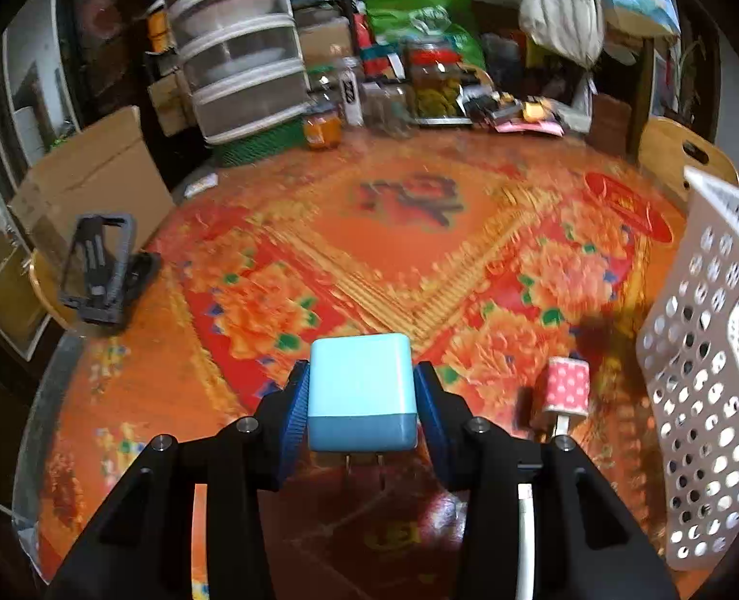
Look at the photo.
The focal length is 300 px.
[INFO] the surface at (125, 331) camera depth: 9.1 in
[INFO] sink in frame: nope
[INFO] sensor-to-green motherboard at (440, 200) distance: not found
[INFO] camera depth of the surface at (200, 275): 10.7 in
[INFO] light-blue cube charger position in the image: (361, 393)
[INFO] depth at the floral desk at (396, 258): 9.7 in
